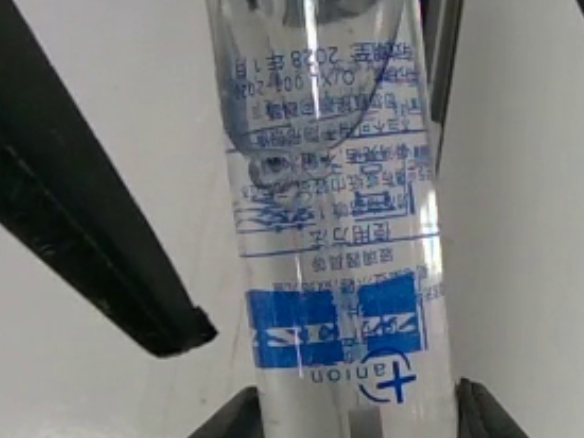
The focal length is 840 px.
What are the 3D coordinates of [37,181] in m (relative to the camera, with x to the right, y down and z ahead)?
(-0.028, -0.004, 0.097)

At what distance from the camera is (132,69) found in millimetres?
543

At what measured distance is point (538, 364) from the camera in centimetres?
36.4

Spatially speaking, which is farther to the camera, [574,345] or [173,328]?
[574,345]

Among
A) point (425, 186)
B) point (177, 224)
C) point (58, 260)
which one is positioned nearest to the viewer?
point (58, 260)

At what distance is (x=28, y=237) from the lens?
101 mm

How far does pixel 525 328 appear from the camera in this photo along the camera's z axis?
14.66 inches

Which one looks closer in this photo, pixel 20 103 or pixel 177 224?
pixel 20 103

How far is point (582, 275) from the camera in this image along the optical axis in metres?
0.367

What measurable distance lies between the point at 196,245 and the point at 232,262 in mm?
27

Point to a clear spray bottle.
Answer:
(330, 207)

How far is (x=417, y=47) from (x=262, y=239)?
3.7cm

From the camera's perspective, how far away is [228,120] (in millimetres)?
127

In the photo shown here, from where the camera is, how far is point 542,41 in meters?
0.414

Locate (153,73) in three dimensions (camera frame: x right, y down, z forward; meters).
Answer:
(-0.082, -0.087, 0.533)

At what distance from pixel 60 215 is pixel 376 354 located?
0.049 metres

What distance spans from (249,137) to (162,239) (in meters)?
0.373

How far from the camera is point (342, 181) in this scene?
119mm
